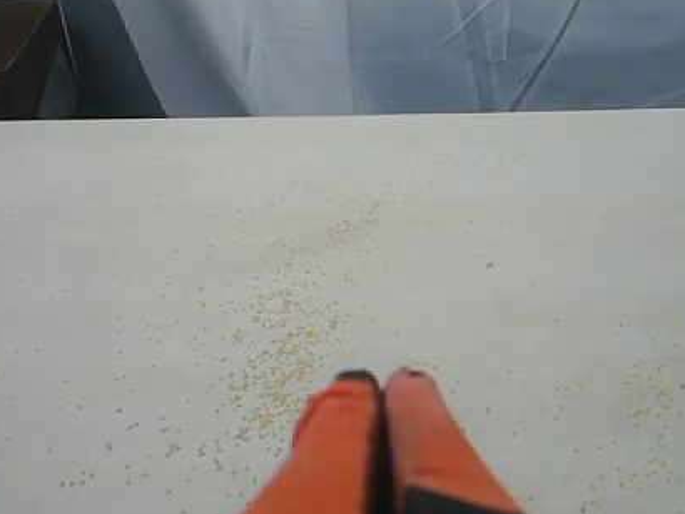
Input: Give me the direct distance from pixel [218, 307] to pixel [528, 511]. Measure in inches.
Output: Just about 8.2 inches.
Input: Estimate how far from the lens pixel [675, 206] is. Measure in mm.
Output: Roughly 539 millimeters.
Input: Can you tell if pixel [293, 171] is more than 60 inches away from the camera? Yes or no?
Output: No.
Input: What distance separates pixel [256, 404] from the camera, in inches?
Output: I'd say 15.9 inches.
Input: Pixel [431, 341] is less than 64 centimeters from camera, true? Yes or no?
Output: Yes.
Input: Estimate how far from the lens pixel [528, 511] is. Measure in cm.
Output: It's roughly 34.1 centimeters from the lens.
